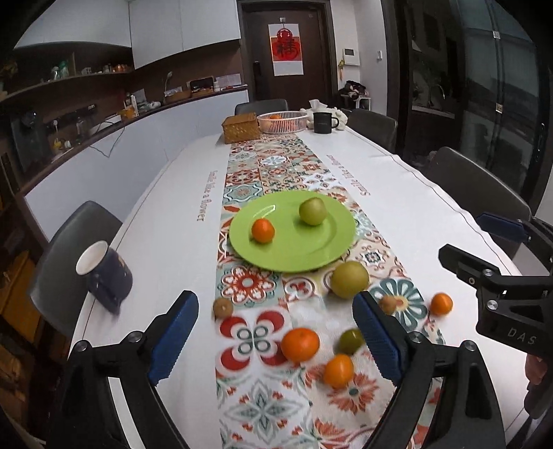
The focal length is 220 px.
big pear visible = true
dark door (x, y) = column 317, row 62
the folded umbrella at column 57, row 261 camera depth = not in view
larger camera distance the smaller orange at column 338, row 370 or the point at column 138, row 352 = the smaller orange at column 338, row 370
